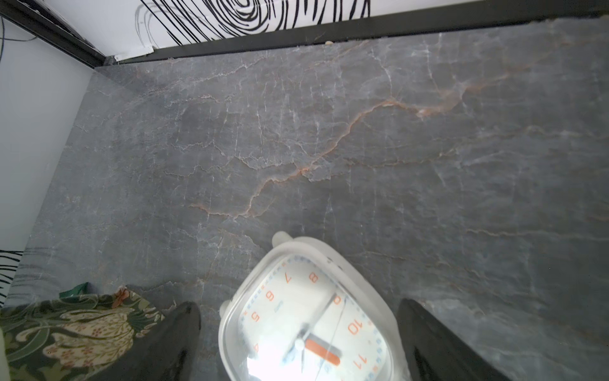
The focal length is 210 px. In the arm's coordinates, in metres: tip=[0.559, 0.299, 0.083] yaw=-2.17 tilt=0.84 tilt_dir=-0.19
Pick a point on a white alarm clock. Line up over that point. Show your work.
White alarm clock: pixel (306, 322)
Going straight down, the gripper lands at: (319, 300)
Gap right in the image ≈ -0.009 m
Gap up in the image ≈ -0.012 m
Image right, in the arm's axes = (cos(yaw), sin(yaw)) = (cos(-2.17), sin(-2.17)) = (-0.564, -0.826)
Image up, in the arm's axes = (-sin(yaw), cos(yaw)) = (0.826, -0.564)
Move = gap right × image right + gap up × image up = -0.009 × (-0.564, -0.826) + (-0.012) × (0.826, -0.564) = (-0.005, 0.014) m
Target = tip + move = (0.559, 0.299) + (-0.005, 0.014) = (0.554, 0.313) m
Distance to move = √((-0.005)² + 0.014²) = 0.015 m
Lined up before the move (within 0.02 m)? 0.015 < 0.02, so yes
